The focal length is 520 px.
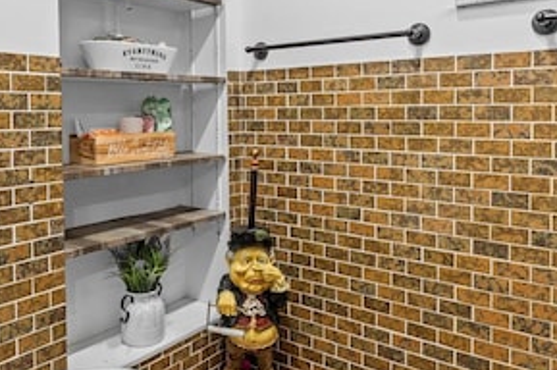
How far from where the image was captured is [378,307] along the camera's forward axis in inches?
81.3

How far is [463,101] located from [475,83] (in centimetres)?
7

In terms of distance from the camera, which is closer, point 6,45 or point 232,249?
point 6,45

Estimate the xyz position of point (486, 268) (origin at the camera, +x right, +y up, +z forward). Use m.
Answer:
(0.66, -0.25, 1.82)

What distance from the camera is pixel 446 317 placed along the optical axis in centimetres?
192

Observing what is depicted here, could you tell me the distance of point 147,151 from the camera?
2017mm

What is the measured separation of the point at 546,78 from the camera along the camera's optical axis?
162 cm

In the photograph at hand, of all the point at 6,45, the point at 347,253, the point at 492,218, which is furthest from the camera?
the point at 347,253

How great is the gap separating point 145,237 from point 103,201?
0.26 m

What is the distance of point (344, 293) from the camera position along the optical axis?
2.14 m

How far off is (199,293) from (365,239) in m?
0.87

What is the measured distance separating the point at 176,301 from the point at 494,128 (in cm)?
156

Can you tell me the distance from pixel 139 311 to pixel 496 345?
123 centimetres

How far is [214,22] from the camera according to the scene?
2236 mm

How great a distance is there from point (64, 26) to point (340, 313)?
1.53 m

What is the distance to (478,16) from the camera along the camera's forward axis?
1.70 meters

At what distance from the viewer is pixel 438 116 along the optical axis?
182cm

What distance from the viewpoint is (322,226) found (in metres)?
2.15

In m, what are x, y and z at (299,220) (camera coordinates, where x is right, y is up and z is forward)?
(0.08, -0.13, 2.20)

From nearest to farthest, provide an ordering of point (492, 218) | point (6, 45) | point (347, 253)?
1. point (6, 45)
2. point (492, 218)
3. point (347, 253)

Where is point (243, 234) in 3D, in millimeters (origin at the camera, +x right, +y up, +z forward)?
(-141, -175, 2043)

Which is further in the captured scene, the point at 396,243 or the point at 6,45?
the point at 396,243

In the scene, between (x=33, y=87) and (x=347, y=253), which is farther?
(x=347, y=253)
